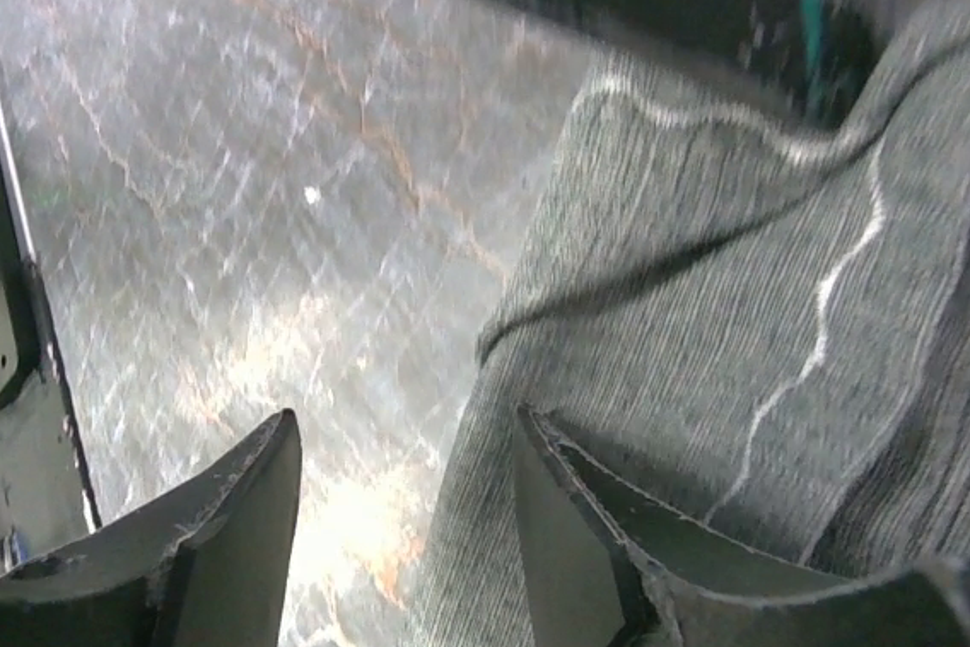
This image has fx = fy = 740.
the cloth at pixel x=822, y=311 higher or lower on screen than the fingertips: higher
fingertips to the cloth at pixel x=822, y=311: 3 inches
